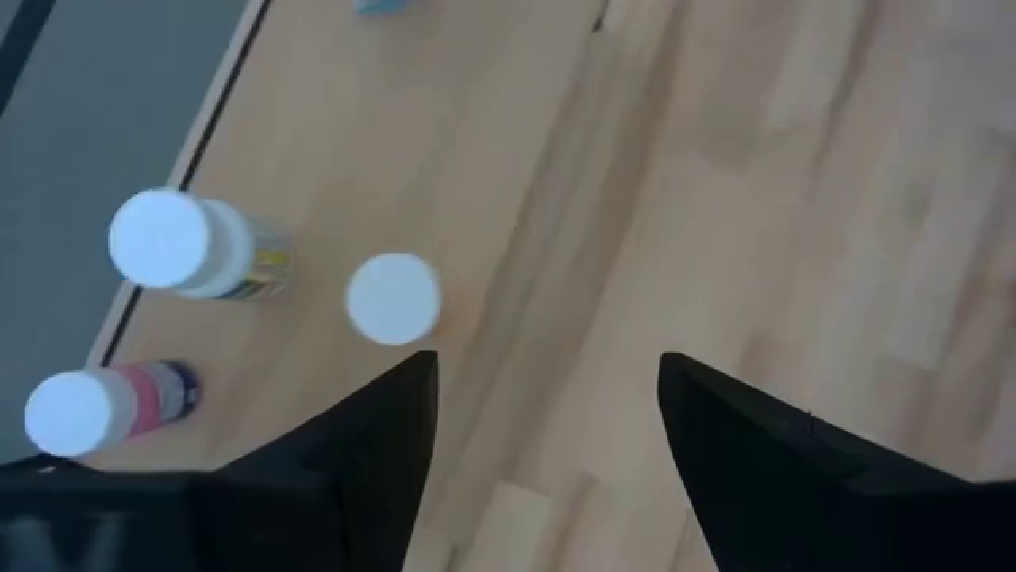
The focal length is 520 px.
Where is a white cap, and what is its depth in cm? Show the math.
Pixel: (392, 294)
Opposite edges: (346, 298), (440, 298)
Span in pixels = 440 − 346 = 94 px
Actual span ≈ 4.5 cm
Distance = focal length × actual span ÷ span in pixels = 520 × 4.5 ÷ 94 = 24.9 cm
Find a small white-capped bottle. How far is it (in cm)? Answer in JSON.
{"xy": [188, 248], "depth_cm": 21.7}
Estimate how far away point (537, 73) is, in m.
0.328
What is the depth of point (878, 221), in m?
0.377
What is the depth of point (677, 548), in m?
0.357
